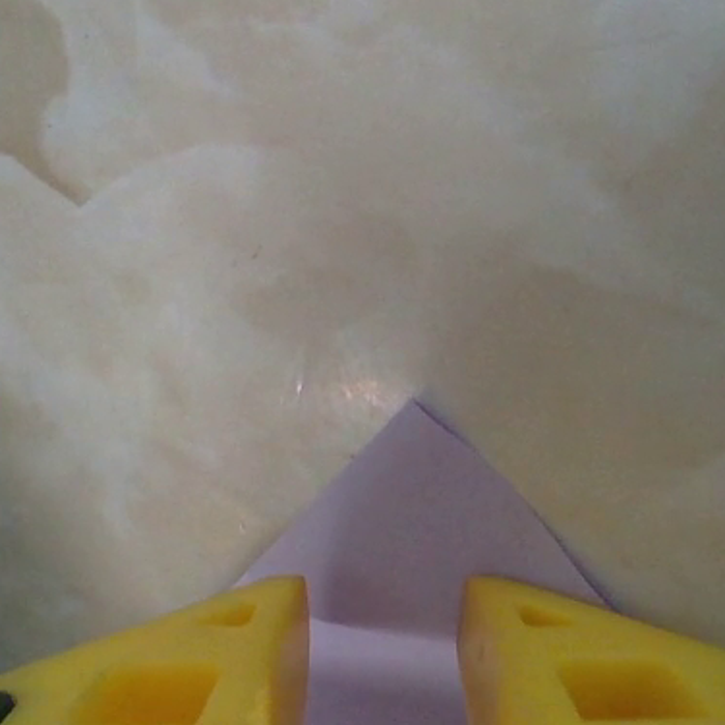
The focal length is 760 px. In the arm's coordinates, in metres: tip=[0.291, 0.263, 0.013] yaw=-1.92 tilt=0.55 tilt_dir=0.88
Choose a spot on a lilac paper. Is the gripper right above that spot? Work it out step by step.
Lilac paper: pixel (416, 517)
Spot straight below the gripper: (404, 602)
Error right in the image: about 0.001 m
Error up in the image: about 0.012 m
Image right, in the arm's axes = (cos(yaw), sin(yaw)) = (cos(-1.92), sin(-1.92)) = (-0.342, -0.940)
Image up, in the arm's axes = (-sin(yaw), cos(yaw)) = (0.940, -0.342)
Move = error right * image right + error up * image up = 0.001 * (-0.342, -0.940) + 0.012 * (0.940, -0.342) = (0.011, -0.005) m
New position = tip + move = (0.291, 0.263) + (0.011, -0.005) = (0.302, 0.258) m
Length of the move = sqrt(0.011^2 + (-0.005)^2) = 0.012 m
Lined up (within 0.02 m)? 0.012 < 0.02, so yes
